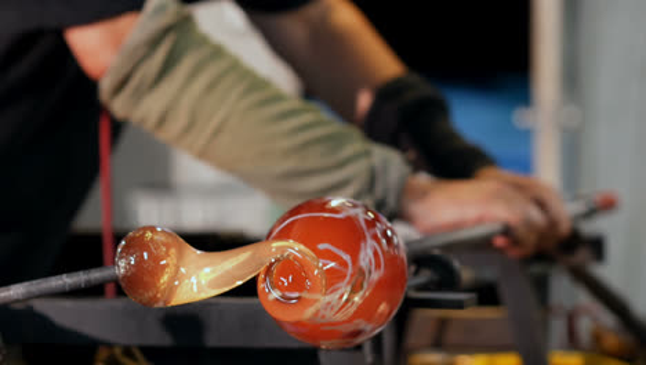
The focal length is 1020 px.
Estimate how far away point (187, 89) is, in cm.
104.5
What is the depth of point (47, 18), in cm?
105.4
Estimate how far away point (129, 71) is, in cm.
103.3
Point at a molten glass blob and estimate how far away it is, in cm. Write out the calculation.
Position in the image: (293, 264)
Endpoints: (116, 267), (406, 275)
Size in pixels = sqrt((406 - 116)^2 + (275 - 267)^2) = 290 px
Real size: about 20.4 cm
Distance = focal length * real size / size in pixels = 1020 * 20.4 / 290 = 71.8 cm
